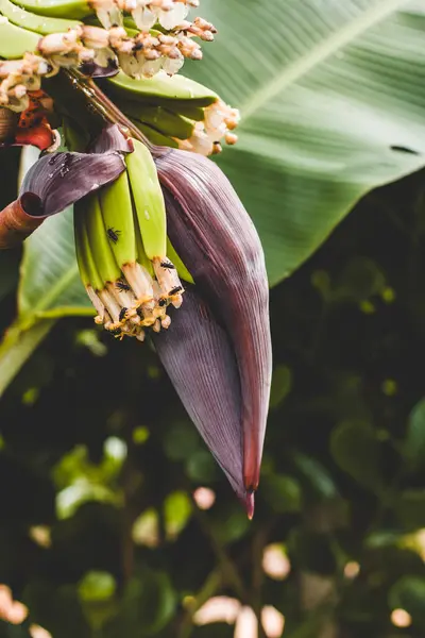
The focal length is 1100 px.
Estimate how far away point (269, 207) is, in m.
1.090
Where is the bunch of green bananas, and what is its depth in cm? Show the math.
Location: (130, 251)
Edge pixels: (134, 140), (138, 338)
Size in the image = sqrt((138 - 134)**2 + (338 - 140)**2) = 198 px
Real size ~ 13.3 cm
Depth = focal length * real size / size in the image = 1100 * 13.3 / 198 = 73.9 cm
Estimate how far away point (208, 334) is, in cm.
74.5
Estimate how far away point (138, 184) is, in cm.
73.5
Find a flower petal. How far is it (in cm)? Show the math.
Location: (223, 280)
Edge pixels: (191, 155), (255, 487)
Size in the image = sqrt((255 - 191)**2 + (487 - 155)**2) = 338 px
Real size ~ 22.7 cm
Depth = focal length * real size / size in the image = 1100 * 22.7 / 338 = 73.9 cm
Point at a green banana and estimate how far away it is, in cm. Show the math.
Location: (148, 200)
Edge pixels: (136, 139), (158, 257)
Size in the image = sqrt((158 - 136)**2 + (257 - 139)**2) = 120 px
Real size ~ 8.0 cm
Depth = focal length * real size / size in the image = 1100 * 8.0 / 120 = 73.3 cm
